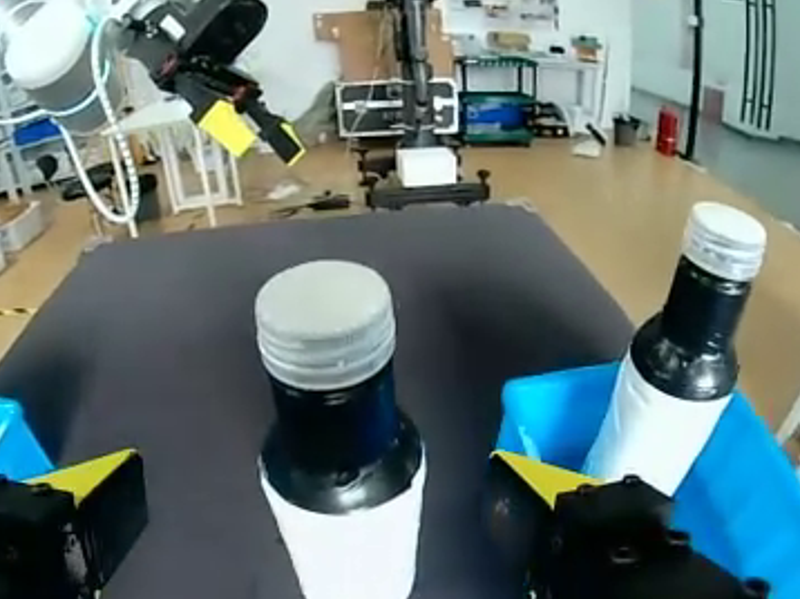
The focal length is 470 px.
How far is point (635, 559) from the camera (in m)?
0.055
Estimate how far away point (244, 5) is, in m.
0.344
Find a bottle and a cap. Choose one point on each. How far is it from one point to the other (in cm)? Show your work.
Bottle: at (345, 459), depth ≈ 14.5 cm
Cap: at (325, 309), depth ≈ 13.1 cm
Difference in the image plane ≈ 4.9 cm
Depth difference = 14.5 - 13.1 = 1.4 cm
Total distance = sqrt(difference in the image plane^2 + depth difference^2) = sqrt(4.9^2 + 1.4^2) = 5.1 cm
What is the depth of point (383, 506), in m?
0.150
